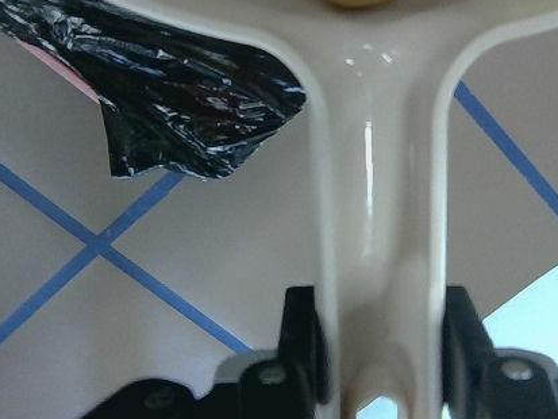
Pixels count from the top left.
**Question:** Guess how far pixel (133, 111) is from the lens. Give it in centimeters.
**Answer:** Approx. 27.0 centimeters

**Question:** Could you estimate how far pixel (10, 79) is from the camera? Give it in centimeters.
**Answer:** Approx. 36.3 centimeters

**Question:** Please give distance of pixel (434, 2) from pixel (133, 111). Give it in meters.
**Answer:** Approx. 0.148 meters

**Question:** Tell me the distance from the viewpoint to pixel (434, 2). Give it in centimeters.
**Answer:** Approx. 16.5 centimeters

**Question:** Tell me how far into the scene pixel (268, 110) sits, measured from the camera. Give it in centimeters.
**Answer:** Approx. 27.4 centimeters

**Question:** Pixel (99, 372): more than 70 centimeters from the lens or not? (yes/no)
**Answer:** No

